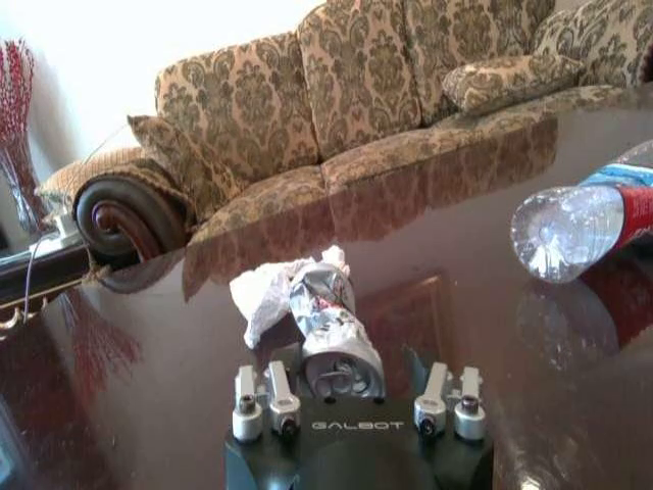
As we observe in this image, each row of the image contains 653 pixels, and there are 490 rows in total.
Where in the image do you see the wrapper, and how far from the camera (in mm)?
(333, 328), 220 mm

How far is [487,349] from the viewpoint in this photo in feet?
0.77

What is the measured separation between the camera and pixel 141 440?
0.26m

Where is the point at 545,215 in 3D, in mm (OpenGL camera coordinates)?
(177, 21, -271)

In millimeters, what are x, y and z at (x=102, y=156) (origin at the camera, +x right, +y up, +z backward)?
(-1093, 335, -1579)

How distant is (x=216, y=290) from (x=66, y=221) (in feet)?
3.46

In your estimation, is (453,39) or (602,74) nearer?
(602,74)

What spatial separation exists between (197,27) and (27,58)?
87.5 centimetres

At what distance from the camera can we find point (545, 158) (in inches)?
20.89

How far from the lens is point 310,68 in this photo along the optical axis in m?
1.59

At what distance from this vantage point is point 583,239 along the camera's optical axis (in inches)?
9.93

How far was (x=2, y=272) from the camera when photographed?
117.0 centimetres

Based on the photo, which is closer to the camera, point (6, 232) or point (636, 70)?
point (636, 70)

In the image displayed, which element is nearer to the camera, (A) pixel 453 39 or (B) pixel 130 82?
(A) pixel 453 39

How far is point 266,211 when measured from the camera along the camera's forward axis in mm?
1096

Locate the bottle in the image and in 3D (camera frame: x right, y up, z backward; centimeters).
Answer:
(582, 219), at (19.3, 1.7, -25.3)

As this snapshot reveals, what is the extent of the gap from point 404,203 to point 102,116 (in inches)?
75.72

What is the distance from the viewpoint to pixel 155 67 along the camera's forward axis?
1.77 meters

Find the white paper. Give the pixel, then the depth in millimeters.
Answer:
[259, 293], 311 millimeters

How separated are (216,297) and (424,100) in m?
1.43
